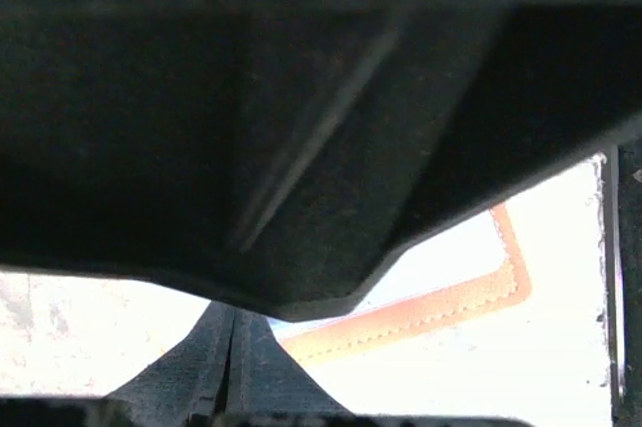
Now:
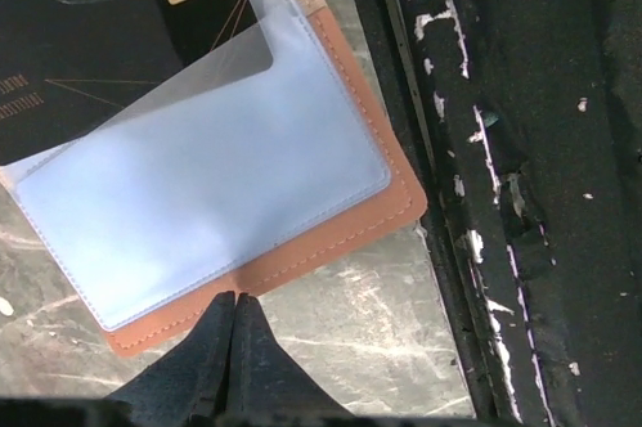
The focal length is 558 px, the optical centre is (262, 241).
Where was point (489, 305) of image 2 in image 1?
out of view
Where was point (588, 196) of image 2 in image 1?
out of view
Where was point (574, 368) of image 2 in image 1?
out of view
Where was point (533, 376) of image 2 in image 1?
out of view
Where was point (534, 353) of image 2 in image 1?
out of view
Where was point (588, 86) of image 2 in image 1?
out of view
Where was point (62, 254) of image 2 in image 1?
hidden
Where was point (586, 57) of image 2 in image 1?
out of view
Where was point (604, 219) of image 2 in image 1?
out of view
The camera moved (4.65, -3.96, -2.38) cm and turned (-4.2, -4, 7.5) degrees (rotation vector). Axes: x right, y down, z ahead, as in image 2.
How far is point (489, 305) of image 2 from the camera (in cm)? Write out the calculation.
Same point in image 1: out of view, so can't triangulate
Depth ≈ 16.0 cm
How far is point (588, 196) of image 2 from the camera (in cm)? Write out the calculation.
Same point in image 1: out of view, so can't triangulate
Depth ≈ 14.4 cm
